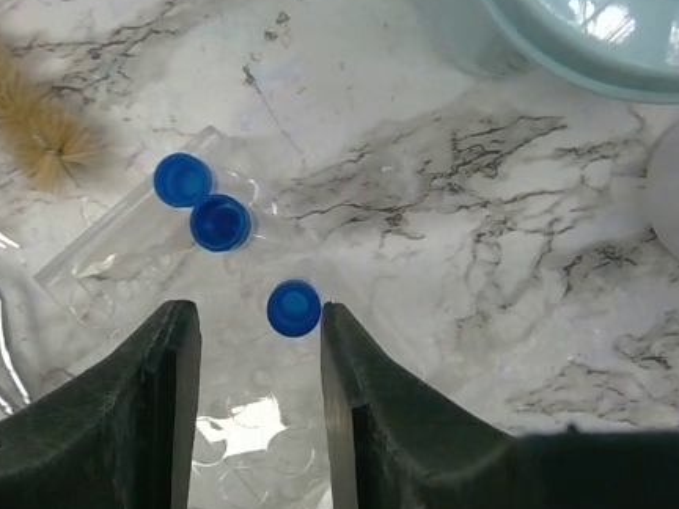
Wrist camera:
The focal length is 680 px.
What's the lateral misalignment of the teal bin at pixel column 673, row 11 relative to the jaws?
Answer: 5.9 cm to the right
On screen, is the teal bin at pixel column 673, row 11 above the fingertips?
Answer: Yes
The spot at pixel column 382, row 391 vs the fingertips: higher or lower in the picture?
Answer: Lower
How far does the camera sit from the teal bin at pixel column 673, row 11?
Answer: Approximately 9.2 cm
